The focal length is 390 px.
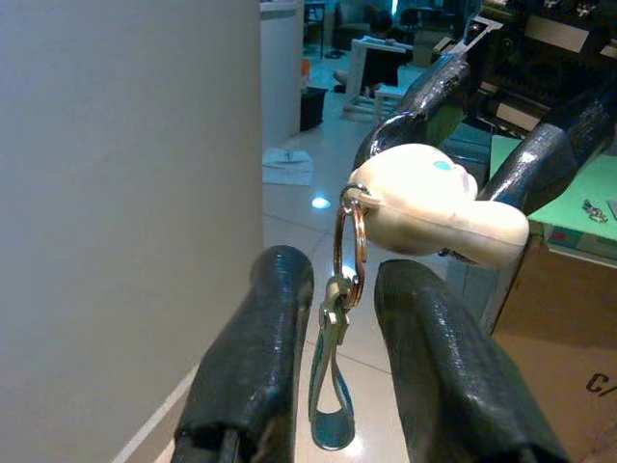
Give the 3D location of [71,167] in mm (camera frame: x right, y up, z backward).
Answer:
(-291, 79, -471)

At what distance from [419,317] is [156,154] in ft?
1.940

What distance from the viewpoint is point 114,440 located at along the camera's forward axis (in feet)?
2.278

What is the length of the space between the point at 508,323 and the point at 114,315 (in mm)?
693

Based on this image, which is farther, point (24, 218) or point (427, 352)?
point (24, 218)

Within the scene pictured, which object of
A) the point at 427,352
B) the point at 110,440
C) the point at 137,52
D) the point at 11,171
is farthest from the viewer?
the point at 110,440

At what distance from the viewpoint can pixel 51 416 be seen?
1.797 feet

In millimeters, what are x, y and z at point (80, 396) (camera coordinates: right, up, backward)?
(-349, -246, -587)

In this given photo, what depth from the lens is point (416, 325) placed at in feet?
0.238

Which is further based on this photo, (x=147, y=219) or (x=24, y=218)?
(x=147, y=219)

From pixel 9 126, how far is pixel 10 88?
0.038m

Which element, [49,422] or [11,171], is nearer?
[11,171]

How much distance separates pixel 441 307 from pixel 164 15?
0.594 metres

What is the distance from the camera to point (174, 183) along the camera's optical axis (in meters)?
0.641

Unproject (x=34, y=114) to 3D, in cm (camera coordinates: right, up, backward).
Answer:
(-29.5, 12.6, -41.3)

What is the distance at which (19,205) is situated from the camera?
42.8 centimetres

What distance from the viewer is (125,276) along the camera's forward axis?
60.0 centimetres

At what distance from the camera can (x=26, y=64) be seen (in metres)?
0.393

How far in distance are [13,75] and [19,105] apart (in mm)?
29

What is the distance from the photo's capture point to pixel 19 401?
49.6 cm

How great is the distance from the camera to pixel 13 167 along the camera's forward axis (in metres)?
0.411

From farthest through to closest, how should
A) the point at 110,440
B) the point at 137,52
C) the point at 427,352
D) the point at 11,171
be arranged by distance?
the point at 110,440 > the point at 137,52 > the point at 11,171 > the point at 427,352

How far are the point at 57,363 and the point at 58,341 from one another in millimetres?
33
